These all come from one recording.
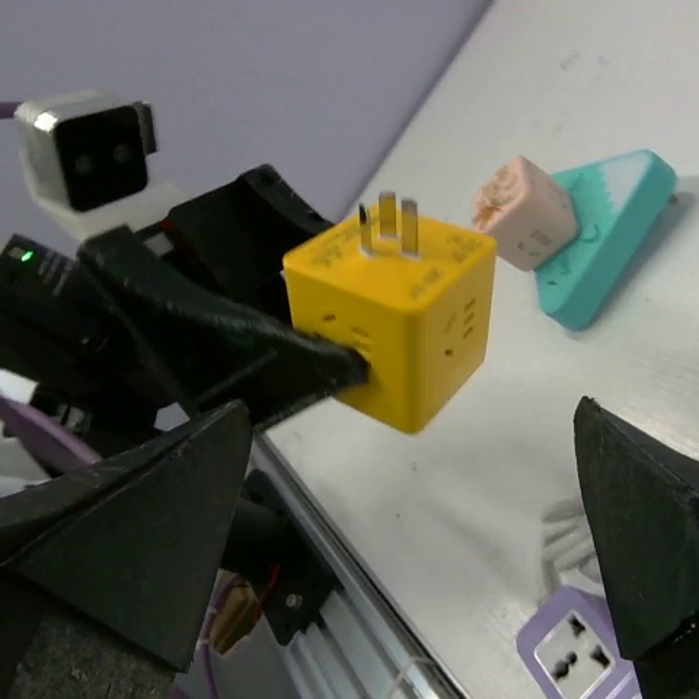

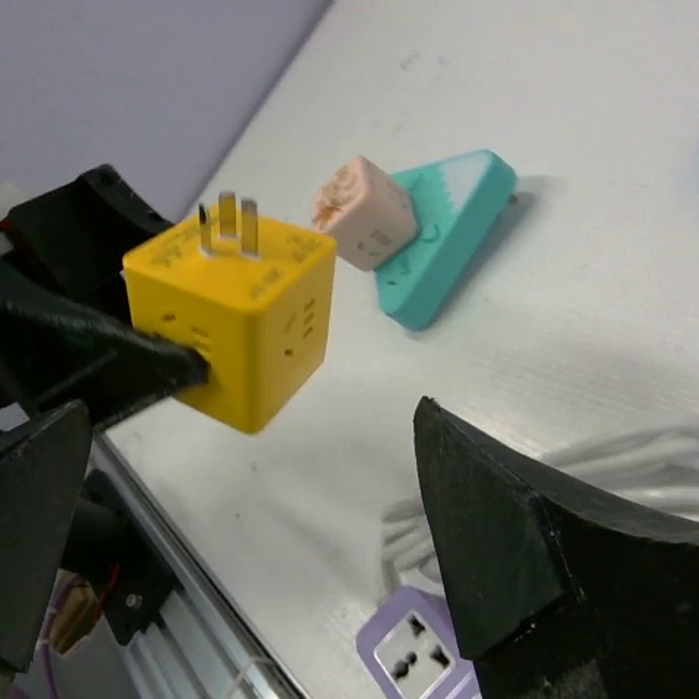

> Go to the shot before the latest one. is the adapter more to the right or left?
right
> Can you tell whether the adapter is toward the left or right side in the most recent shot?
right
